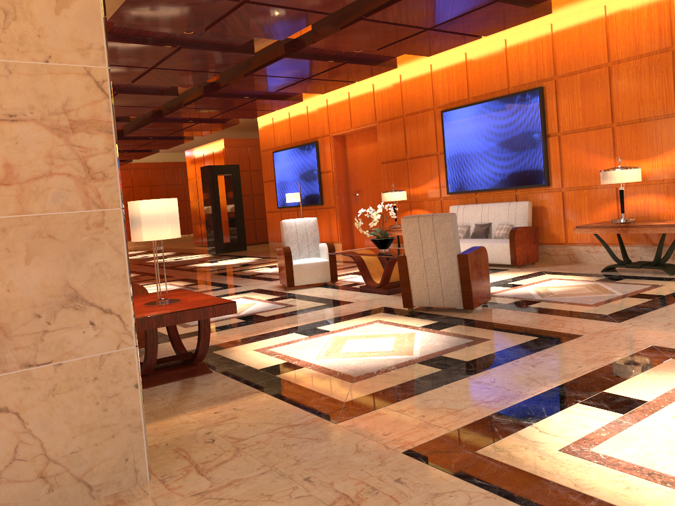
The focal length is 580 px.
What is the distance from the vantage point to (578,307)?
5.38m

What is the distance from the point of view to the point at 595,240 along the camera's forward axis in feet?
26.5

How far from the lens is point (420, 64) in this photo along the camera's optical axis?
413 inches

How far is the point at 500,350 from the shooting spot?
13.6ft

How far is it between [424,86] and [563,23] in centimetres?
280

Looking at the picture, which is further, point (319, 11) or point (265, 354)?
point (319, 11)

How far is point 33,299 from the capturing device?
229 centimetres

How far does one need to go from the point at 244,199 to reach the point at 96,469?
665 inches

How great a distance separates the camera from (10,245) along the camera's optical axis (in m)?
2.24

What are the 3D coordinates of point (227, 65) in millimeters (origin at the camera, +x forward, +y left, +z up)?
(8539, 1614, 2400)

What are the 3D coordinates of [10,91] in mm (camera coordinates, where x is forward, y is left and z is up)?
(2250, 1261, 531)

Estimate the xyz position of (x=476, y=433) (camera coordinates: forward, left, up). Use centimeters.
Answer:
(276, -66, -96)

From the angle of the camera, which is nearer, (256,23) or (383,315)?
(383,315)

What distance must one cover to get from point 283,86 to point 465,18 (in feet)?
13.2

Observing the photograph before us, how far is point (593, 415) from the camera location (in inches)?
113

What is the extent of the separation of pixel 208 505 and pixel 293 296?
5.15 metres

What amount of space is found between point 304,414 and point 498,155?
6931 millimetres

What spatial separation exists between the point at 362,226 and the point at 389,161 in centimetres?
197

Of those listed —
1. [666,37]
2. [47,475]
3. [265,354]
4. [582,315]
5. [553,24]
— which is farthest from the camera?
[553,24]

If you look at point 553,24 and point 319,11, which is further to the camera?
point 553,24

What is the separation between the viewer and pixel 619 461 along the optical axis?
2.37m

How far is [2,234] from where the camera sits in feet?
7.32

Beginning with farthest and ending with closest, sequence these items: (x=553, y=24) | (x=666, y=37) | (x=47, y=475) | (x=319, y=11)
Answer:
(x=553, y=24) → (x=666, y=37) → (x=319, y=11) → (x=47, y=475)
